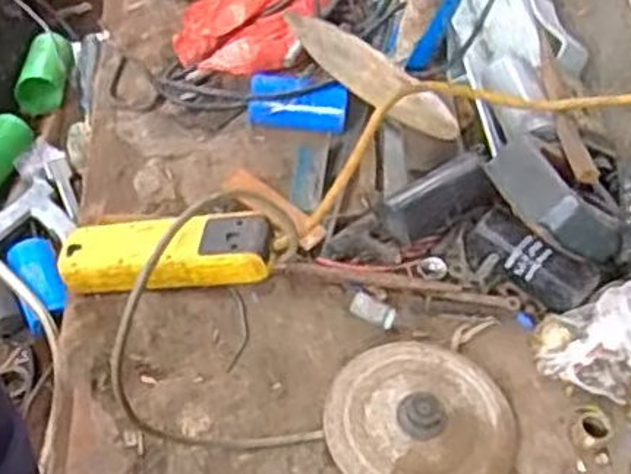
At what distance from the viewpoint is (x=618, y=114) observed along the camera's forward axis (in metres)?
0.872

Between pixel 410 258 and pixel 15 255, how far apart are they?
1.373 ft

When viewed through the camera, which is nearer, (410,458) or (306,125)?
(410,458)

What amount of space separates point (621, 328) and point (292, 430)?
0.276 metres

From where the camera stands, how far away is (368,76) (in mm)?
942

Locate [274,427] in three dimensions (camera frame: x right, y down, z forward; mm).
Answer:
(-33, 152, 705)

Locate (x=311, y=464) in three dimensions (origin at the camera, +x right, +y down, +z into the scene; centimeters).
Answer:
(-0.3, 17.6, 68.8)

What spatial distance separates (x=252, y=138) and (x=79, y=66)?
36.7 centimetres

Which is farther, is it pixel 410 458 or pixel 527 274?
pixel 527 274

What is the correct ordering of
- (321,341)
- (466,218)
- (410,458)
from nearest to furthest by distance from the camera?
1. (410,458)
2. (321,341)
3. (466,218)

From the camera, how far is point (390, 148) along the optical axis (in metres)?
0.922

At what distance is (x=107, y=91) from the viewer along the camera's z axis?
0.990m

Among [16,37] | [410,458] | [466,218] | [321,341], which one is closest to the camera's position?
[410,458]

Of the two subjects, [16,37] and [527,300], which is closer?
[527,300]

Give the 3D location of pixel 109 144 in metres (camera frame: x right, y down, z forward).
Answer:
(-0.216, -0.097, 0.922)

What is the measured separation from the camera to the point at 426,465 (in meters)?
0.673

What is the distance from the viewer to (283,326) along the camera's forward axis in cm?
76.4

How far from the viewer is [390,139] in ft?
3.025

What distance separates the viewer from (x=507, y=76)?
891 millimetres

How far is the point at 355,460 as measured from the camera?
0.673 metres

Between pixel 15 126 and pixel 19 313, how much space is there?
0.267m

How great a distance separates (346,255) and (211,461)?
230 mm

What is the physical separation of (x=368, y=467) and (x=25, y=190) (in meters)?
0.569
